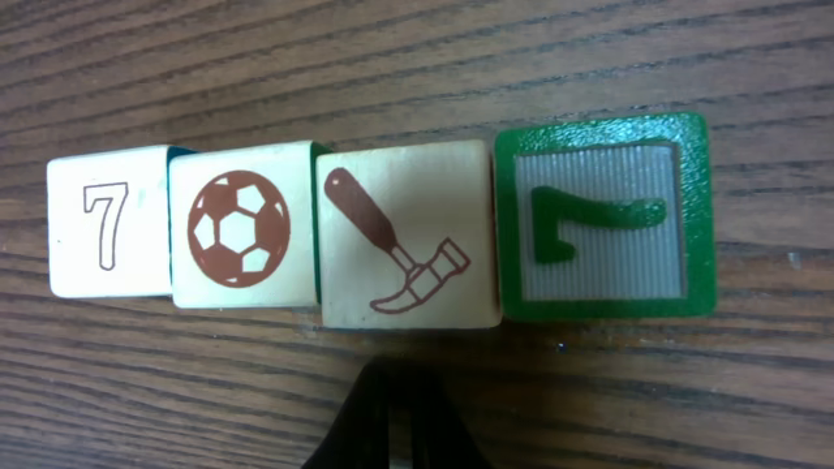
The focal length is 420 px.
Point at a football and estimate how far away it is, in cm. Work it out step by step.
Position in the image: (241, 226)
Edges: (240, 149), (244, 306)
Size in the image = √((244 − 240)² + (306 − 149)²) = 157 px
Actual size ≈ 2.9 cm
Depth = focal length × actual size / size in the image = 420 × 2.9 / 157 = 7.8 cm
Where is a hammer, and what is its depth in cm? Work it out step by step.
Position in the image: (407, 235)
Edges: (400, 147), (411, 329)
Size in the image = √((411 − 400)² + (329 − 147)²) = 182 px
Actual size ≈ 3.0 cm
Depth = focal length × actual size / size in the image = 420 × 3.0 / 182 = 6.9 cm
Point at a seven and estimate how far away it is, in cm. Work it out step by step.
Position in the image: (108, 222)
Edges: (105, 184), (105, 269)
Size in the image = 269 − 184 = 85 px
Actual size ≈ 1.7 cm
Depth = focal length × actual size / size in the image = 420 × 1.7 / 85 = 8.4 cm
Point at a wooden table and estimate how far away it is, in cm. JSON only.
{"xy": [392, 59], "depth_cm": 10.1}
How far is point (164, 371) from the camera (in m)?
0.115
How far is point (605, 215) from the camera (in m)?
0.063
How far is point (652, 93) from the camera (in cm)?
8.8
